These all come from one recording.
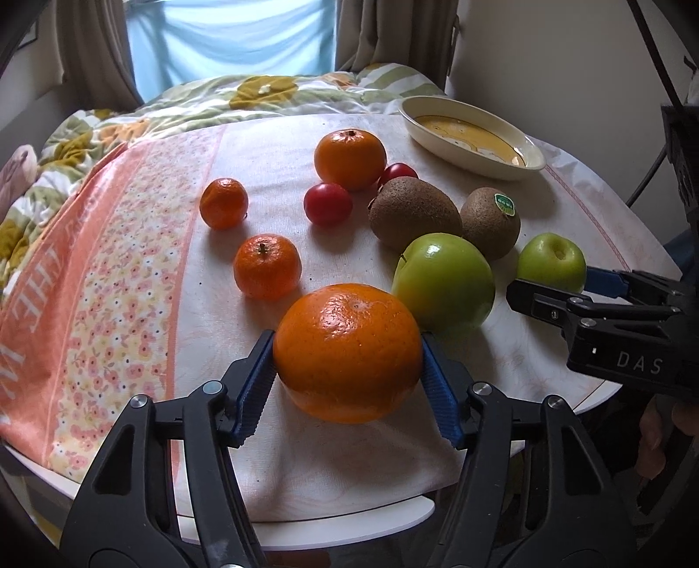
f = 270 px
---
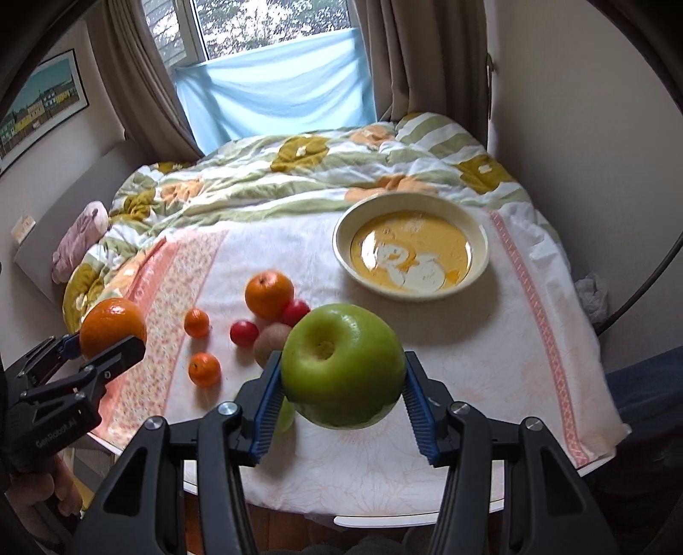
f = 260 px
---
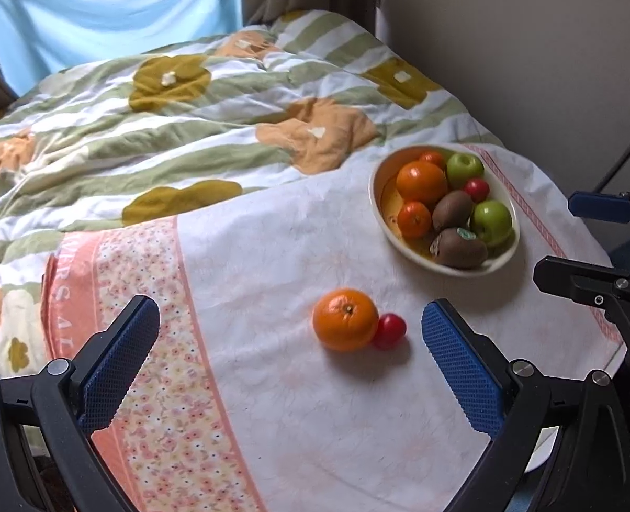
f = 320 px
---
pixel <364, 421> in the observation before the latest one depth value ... 0.087 metres
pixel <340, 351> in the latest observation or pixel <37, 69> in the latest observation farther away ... Pixel <37, 69> in the latest observation
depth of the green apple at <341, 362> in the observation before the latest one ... 0.085 metres
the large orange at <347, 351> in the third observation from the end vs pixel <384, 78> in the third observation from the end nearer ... The large orange at <347, 351> in the third observation from the end
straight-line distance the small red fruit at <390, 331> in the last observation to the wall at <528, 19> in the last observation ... 0.954 metres
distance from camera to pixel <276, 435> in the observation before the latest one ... 0.217 metres
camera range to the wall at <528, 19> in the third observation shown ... 0.578 metres
